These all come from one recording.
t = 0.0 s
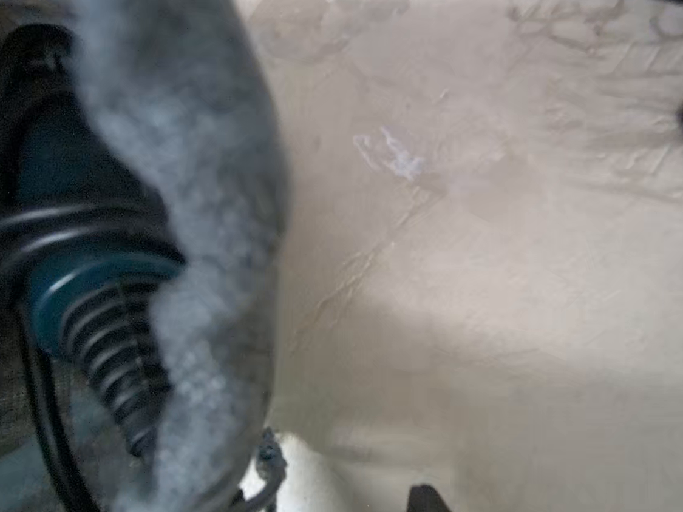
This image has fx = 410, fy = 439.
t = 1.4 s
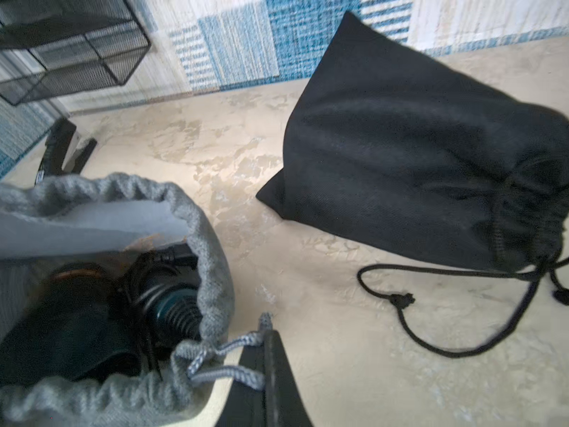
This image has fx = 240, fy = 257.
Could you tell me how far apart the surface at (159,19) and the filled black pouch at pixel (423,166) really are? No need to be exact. approximately 50 centimetres
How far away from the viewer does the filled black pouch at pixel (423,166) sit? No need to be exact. approximately 19 centimetres
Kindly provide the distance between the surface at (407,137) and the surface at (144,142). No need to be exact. approximately 42 centimetres
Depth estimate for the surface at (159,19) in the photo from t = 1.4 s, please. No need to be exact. approximately 42 centimetres
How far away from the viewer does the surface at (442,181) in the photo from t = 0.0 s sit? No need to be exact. approximately 13 centimetres
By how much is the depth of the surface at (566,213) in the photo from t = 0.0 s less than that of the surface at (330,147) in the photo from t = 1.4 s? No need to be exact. 9 centimetres
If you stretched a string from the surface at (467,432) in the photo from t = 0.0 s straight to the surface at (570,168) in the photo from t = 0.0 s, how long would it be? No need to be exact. approximately 8 centimetres
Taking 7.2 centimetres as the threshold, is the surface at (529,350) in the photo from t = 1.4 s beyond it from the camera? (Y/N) Y
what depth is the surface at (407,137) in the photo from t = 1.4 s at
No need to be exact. approximately 19 centimetres
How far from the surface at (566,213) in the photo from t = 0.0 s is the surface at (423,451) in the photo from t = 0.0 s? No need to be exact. approximately 8 centimetres
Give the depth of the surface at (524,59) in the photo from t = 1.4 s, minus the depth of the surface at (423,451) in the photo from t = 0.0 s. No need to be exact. 21 centimetres
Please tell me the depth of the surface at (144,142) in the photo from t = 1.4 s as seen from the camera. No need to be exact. approximately 42 centimetres
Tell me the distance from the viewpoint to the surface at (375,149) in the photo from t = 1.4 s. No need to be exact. approximately 20 centimetres
